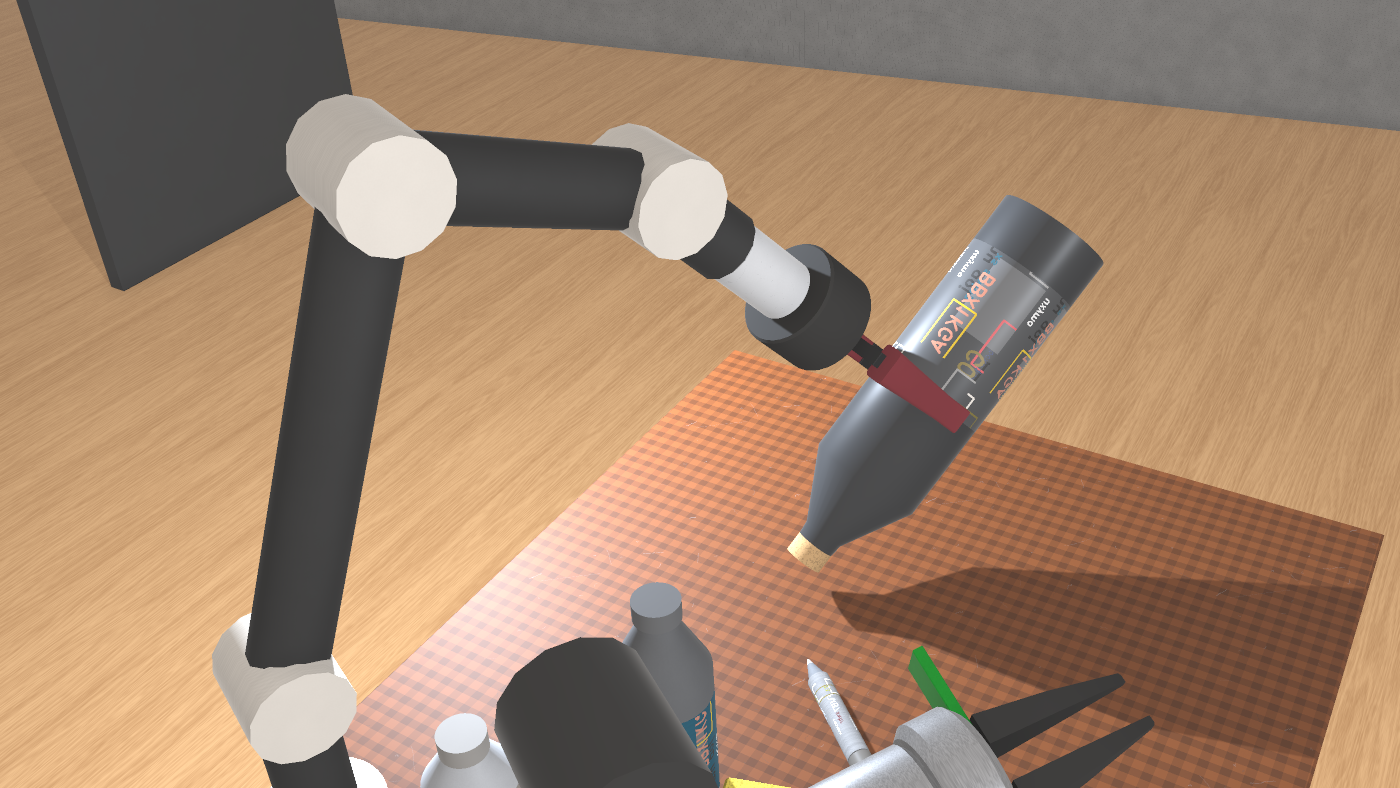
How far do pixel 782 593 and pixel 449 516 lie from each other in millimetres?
1310

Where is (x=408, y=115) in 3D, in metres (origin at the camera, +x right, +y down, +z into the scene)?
(-0.809, -0.773, 3.732)

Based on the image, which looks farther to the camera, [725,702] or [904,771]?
[725,702]

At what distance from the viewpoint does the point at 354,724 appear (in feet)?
3.11

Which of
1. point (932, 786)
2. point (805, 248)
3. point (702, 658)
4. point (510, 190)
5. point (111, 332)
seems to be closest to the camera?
point (932, 786)

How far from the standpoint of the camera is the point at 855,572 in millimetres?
1055

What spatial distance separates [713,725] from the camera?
32.41 inches

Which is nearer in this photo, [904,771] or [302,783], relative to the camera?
[904,771]

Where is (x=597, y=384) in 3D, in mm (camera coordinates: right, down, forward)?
(-196, -18, 2568)

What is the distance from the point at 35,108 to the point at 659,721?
4.04m

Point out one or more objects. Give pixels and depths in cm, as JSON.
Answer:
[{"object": "marker", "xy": [837, 715], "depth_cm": 91.4}]

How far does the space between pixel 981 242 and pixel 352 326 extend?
0.49 metres

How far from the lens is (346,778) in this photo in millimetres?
825

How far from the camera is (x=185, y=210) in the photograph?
304.0cm

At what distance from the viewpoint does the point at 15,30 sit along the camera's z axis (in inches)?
177.60

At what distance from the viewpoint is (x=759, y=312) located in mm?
910

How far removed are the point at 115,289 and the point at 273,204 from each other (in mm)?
449

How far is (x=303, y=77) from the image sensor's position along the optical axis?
3.23 meters
